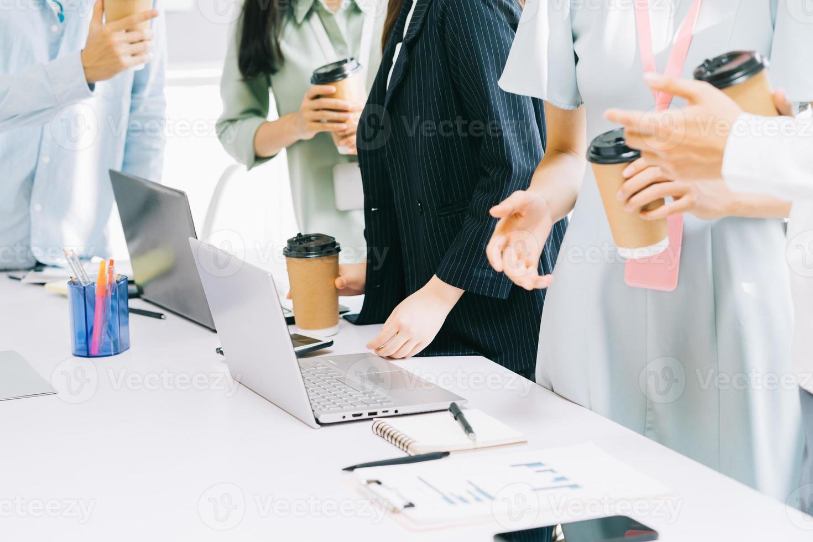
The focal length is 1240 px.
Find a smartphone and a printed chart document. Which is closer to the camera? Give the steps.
Smartphone: at (299, 344), depth: about 186.2 cm
Printed chart document: at (510, 486), depth: about 133.5 cm
Compare the depths: 133.5 < 186.2
Closer: printed chart document
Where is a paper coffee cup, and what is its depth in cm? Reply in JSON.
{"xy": [618, 218], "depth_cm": 144.9}
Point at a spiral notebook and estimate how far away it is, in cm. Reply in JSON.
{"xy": [444, 433], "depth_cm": 148.3}
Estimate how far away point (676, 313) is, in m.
1.58
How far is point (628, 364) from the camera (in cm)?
164.1
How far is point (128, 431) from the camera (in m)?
1.55
